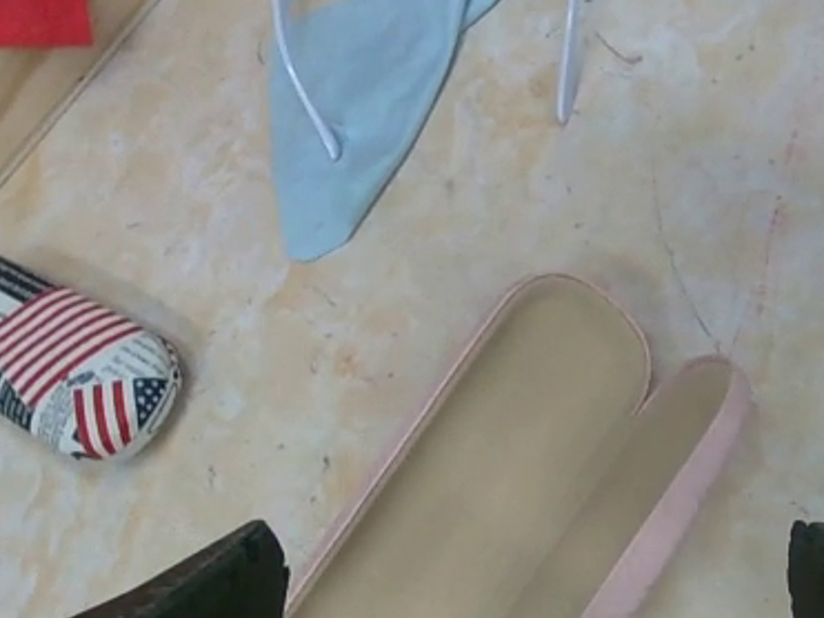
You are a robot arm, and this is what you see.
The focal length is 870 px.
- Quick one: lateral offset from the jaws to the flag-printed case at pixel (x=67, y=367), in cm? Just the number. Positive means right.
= -18.8
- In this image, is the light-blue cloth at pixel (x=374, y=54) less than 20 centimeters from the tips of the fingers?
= No
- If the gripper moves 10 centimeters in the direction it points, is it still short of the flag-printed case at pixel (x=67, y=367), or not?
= Yes
